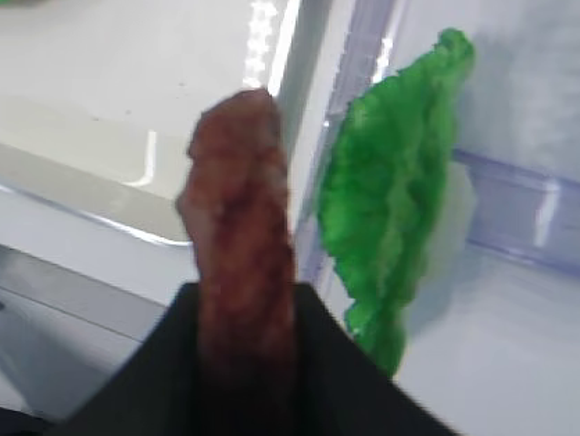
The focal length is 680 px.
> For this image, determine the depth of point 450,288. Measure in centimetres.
Point 450,288 sits about 26.6cm away.
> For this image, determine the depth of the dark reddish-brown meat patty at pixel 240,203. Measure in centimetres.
That's 8.8cm.
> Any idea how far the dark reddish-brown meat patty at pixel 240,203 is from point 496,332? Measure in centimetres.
My estimate is 20.4cm.
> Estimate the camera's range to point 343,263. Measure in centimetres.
I'd estimate 24.2cm.
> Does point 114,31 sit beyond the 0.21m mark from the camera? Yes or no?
Yes
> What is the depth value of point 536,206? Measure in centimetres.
The depth is 25.3cm.
